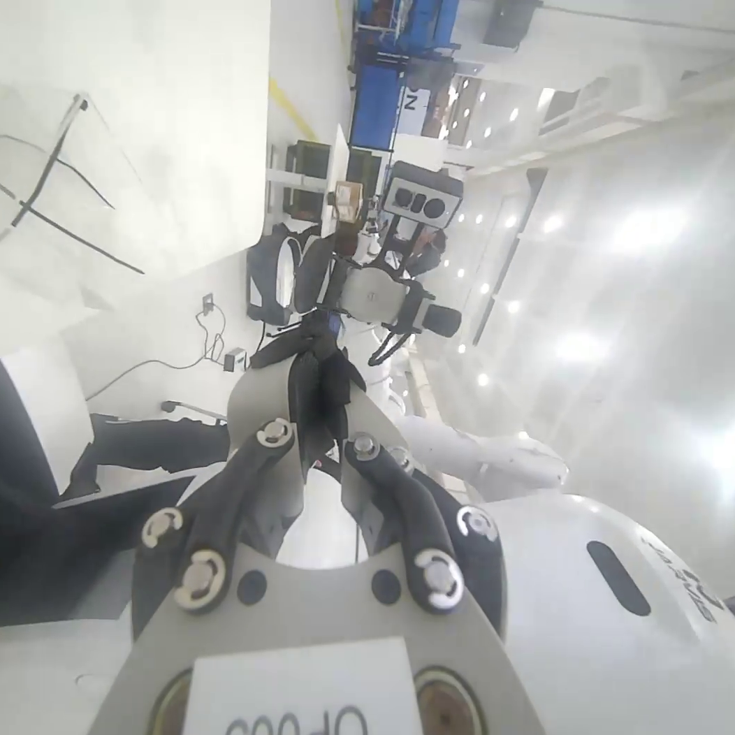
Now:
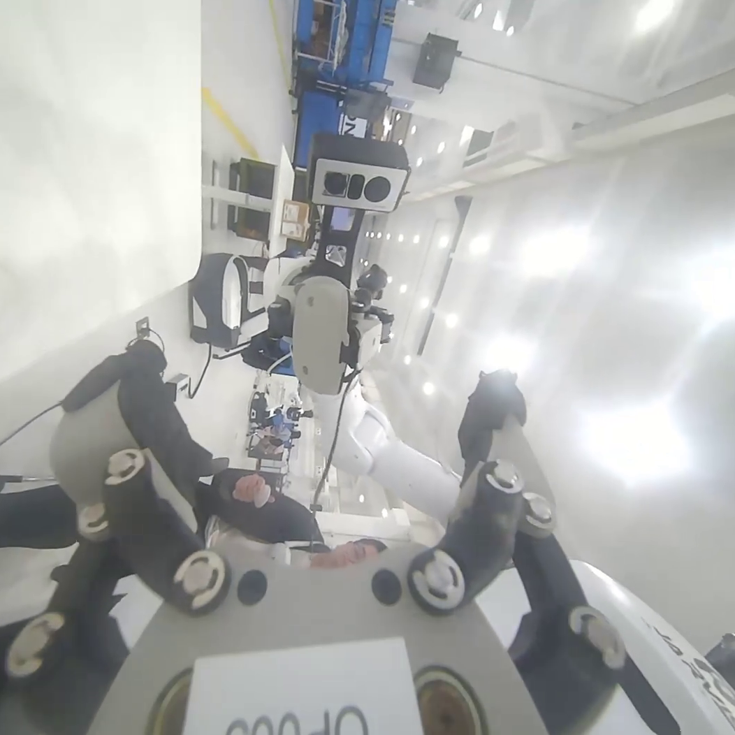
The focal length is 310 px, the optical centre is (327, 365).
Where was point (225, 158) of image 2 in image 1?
[283, 141]
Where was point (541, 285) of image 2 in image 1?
[626, 267]
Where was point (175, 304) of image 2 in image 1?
[235, 282]
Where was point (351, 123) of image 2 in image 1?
[413, 95]
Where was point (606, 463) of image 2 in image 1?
[692, 471]
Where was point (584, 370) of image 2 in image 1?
[673, 365]
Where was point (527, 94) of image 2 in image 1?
[625, 43]
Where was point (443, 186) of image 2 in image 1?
[513, 159]
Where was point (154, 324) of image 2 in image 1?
[217, 300]
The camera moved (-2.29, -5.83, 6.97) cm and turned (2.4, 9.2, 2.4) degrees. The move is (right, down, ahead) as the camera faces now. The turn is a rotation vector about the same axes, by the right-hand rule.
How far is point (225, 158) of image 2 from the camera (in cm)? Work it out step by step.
Match in image 1: (283, 141)
Lens distortion: small
Corrected for the turn = (283, 141) rotated by (-2.4, -9.2, -2.4) degrees = (223, 155)
Disparity in y = 155 - 158 = -3 px, too small to triangulate
Estimated depth ≈ 243.9 cm
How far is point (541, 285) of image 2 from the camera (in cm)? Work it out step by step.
Match in image 1: (626, 267)
Lens distortion: small
Corrected for the turn = (626, 267) rotated by (-2.4, -9.2, -2.4) degrees = (536, 282)
Disparity in x = 536 - 541 = -5 px, too small to triangulate
Estimated depth ≈ 444.0 cm
